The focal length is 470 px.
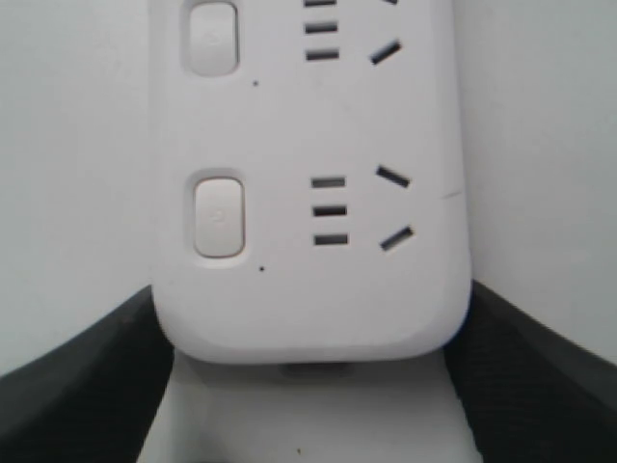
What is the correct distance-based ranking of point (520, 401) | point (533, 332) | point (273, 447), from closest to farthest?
point (520, 401) → point (533, 332) → point (273, 447)

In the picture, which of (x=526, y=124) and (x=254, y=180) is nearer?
(x=254, y=180)

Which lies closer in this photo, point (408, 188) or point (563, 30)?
point (408, 188)

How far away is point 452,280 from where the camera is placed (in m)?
0.095

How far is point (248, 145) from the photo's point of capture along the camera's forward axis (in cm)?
10.0

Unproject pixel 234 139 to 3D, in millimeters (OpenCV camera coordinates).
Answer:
(-15, -15, 100)

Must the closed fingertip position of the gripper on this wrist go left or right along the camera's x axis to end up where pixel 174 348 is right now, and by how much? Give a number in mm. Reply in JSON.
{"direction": "left", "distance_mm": 25}

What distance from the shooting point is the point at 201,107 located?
0.102m

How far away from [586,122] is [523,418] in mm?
98

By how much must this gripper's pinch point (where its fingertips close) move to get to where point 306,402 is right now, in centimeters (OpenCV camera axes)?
(-0.2, 1.9, 0.7)

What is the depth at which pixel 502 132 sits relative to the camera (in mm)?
130

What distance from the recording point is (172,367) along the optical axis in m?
0.078

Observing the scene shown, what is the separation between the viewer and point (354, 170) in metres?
0.098

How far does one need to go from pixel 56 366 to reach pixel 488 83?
12.2cm

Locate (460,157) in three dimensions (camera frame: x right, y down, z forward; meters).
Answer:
(0.032, -0.011, 0.100)

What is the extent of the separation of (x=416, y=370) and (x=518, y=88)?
0.271ft

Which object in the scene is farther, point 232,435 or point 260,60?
point 232,435

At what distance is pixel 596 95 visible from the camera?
130mm

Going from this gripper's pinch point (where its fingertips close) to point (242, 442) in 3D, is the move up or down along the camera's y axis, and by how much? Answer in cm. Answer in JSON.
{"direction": "down", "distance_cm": 3.0}

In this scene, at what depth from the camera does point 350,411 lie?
126 mm

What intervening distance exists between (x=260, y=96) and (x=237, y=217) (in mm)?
26

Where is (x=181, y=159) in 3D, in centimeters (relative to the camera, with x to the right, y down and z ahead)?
(-2.7, -1.1, 10.1)

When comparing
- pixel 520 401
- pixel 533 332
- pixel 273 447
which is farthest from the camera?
pixel 273 447

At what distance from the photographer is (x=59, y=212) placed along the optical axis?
0.136 metres

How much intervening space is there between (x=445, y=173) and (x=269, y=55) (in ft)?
0.147

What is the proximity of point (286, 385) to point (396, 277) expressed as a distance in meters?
0.052

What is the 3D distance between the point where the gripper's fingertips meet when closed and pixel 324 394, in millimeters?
18
